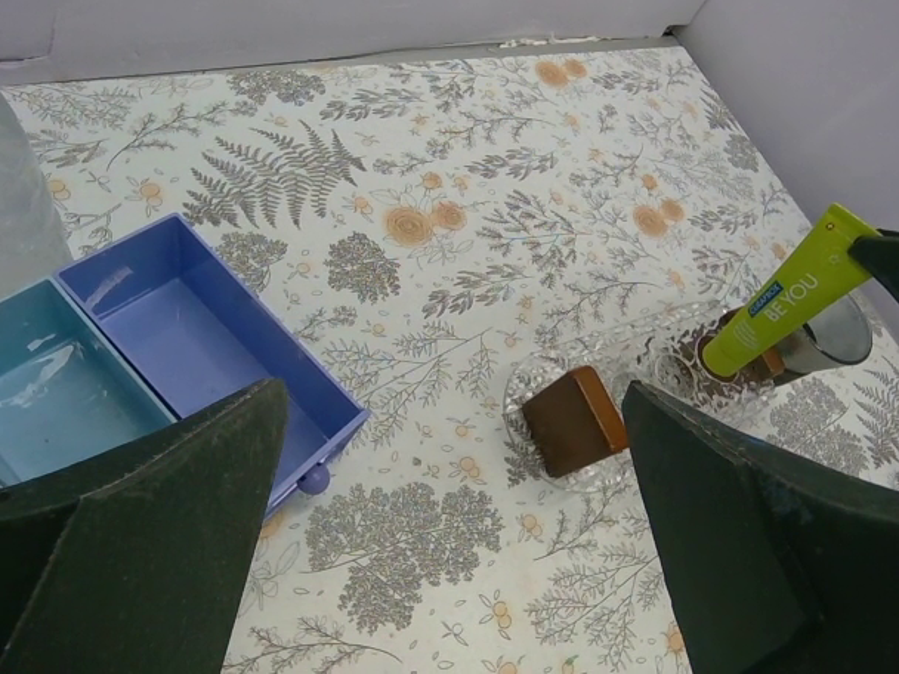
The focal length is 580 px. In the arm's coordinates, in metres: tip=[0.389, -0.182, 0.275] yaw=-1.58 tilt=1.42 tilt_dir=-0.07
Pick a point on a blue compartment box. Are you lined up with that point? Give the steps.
Blue compartment box: at (158, 293)
Going straight down, the gripper lands at: (313, 548)
Offset right in the image ≈ -0.122 m
Offset up in the image ≈ 0.151 m
Image right, in the arm's axes = (cos(yaw), sin(yaw)) = (cos(-1.58), sin(-1.58)) = (-0.009, -1.000)
Image up, in the arm's axes = (-sin(yaw), cos(yaw)) = (1.000, -0.009)
Move = offset right × image right + offset up × image up = -0.122 × (-0.009, -1.000) + 0.151 × (1.000, -0.009) = (0.152, 0.121) m
New position = tip + move = (0.389, -0.182) + (0.152, 0.121) = (0.541, -0.061) m
Distance to move = √(0.152² + 0.121²) = 0.194 m
Lined up (within 0.02 m)? 0.194 ≥ 0.02, so no
